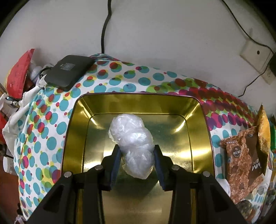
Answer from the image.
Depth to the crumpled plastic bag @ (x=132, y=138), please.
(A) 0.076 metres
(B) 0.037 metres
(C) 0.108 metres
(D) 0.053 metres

(C)

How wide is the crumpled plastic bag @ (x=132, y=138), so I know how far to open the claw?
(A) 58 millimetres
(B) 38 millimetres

(B)

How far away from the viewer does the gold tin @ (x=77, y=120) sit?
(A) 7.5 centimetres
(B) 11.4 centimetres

(B)

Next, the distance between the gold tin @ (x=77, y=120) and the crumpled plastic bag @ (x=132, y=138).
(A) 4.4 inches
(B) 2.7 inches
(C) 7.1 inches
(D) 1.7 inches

(B)

